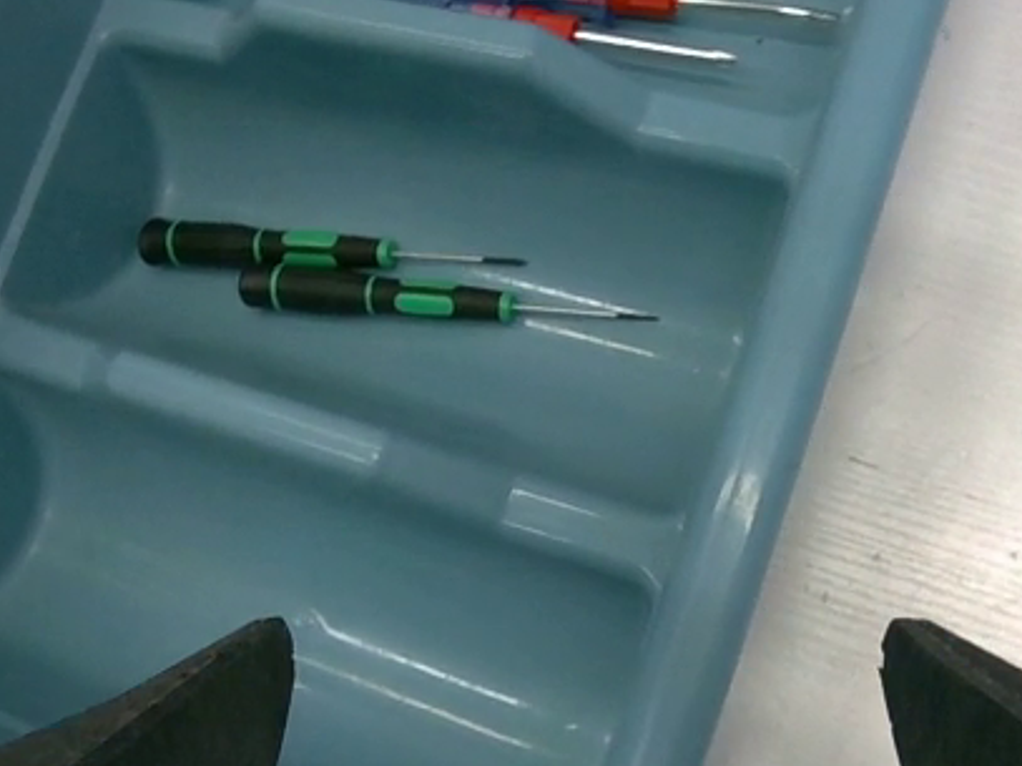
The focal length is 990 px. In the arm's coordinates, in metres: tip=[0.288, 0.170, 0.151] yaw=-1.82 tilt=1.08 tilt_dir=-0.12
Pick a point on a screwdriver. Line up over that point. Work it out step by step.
Screwdriver: at (172, 242)
Going straight down, the gripper lands at: (662, 670)
Error right in the image ≈ -0.185 m
Error up in the image ≈ 0.157 m
Image right, in the arm's axes = (cos(yaw), sin(yaw)) = (cos(-1.82), sin(-1.82)) = (-0.247, -0.969)
Image up, in the arm's axes = (-sin(yaw), cos(yaw)) = (0.969, -0.247)
Move = error right * image right + error up * image up = -0.185 * (-0.247, -0.969) + 0.157 * (0.969, -0.247) = (0.198, 0.140) m
Goal = tip + move = (0.288, 0.170) + (0.198, 0.140) = (0.486, 0.310) m
Distance to move = sqrt(0.198^2 + 0.140^2) = 0.242 m
Already lined up (within 0.02 m)? 0.242 >= 0.02, so no
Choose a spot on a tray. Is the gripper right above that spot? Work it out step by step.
Tray: at (66, 463)
Going straight down, the gripper lands at: (662, 670)
Error right in the image ≈ -0.226 m
Error up in the image ≈ 0.080 m
Image right, in the arm's axes = (cos(yaw), sin(yaw)) = (cos(-1.82), sin(-1.82)) = (-0.247, -0.969)
Image up, in the arm's axes = (-sin(yaw), cos(yaw)) = (0.969, -0.247)
Move = error right * image right + error up * image up = -0.226 * (-0.247, -0.969) + 0.080 * (0.969, -0.247) = (0.133, 0.199) m
Goal = tip + move = (0.288, 0.170) + (0.133, 0.199) = (0.421, 0.369) m
Distance to move = sqrt(0.133^2 + 0.199^2) = 0.239 m
Lined up (within 0.02 m)? 0.239 >= 0.02, so no
